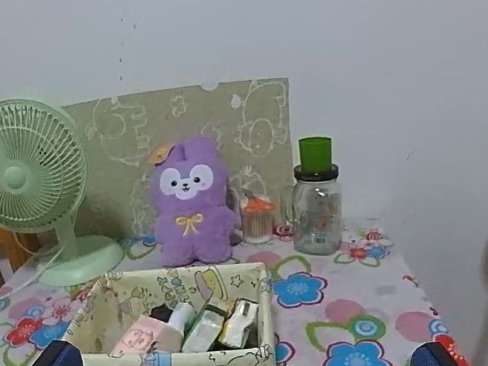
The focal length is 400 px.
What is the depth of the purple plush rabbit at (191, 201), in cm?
67.0
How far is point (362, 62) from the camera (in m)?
0.653
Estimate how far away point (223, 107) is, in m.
0.692
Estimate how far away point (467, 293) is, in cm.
83.9
